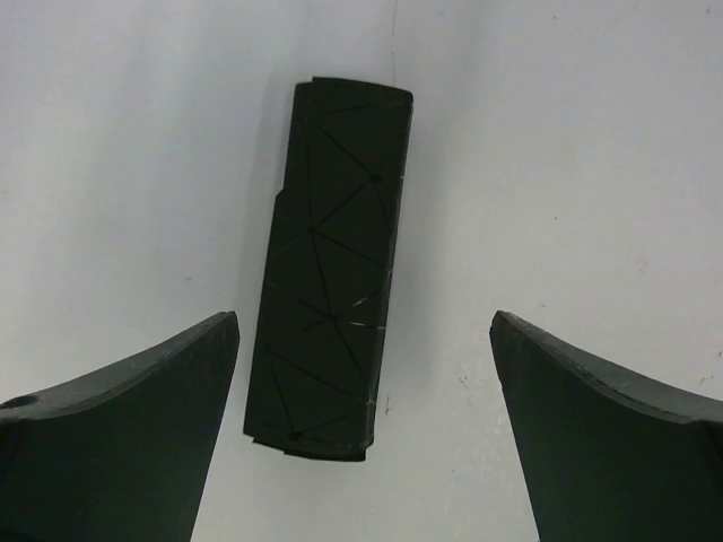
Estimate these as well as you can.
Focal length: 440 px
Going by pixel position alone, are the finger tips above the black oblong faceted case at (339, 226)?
No.
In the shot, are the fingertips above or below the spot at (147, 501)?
The fingertips appear above the spot at (147, 501) in the shot.
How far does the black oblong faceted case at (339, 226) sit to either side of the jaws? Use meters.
0.010 m to the left to line up with the black oblong faceted case.
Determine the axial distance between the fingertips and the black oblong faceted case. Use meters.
0.053 m along the approach axis.
